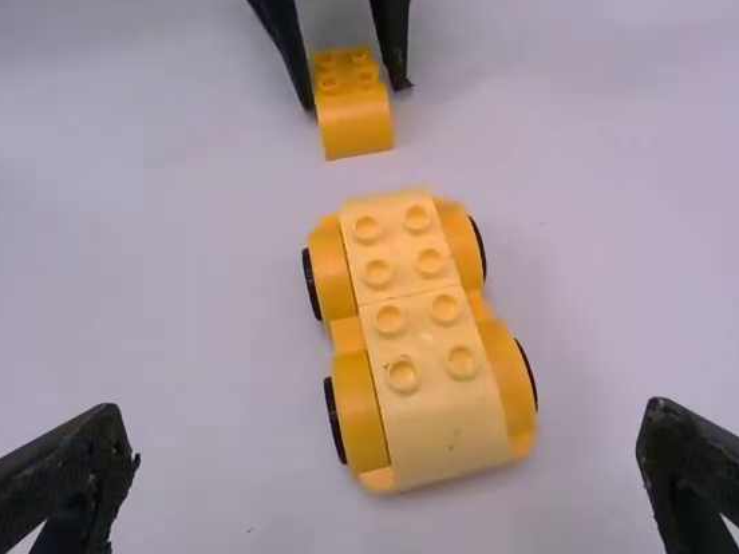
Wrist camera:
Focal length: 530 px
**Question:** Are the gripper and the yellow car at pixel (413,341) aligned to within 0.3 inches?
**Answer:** no

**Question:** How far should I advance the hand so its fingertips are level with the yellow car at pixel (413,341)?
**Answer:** 0.05 meters or so.

